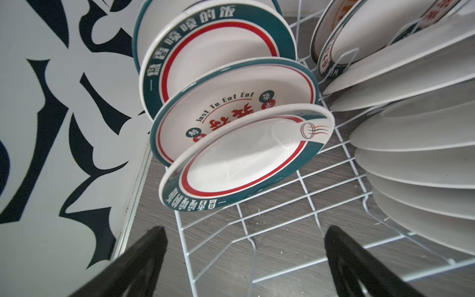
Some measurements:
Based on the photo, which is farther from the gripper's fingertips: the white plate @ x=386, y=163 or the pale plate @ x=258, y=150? white plate
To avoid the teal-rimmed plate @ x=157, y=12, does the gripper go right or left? right
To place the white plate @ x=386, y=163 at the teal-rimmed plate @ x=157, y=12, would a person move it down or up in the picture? up
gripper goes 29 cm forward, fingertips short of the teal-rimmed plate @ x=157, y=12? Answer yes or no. no
